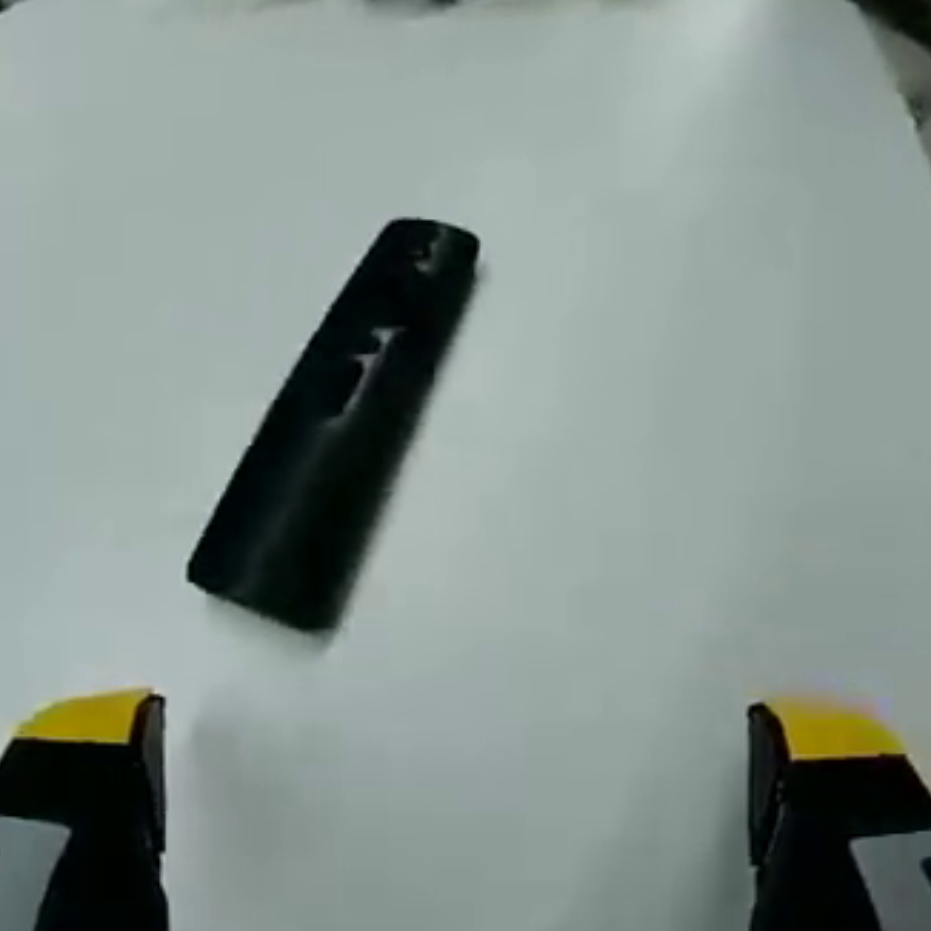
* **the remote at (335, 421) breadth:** 4.4 cm
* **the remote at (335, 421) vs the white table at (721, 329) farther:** The white table
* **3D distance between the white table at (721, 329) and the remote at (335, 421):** 15.9 cm
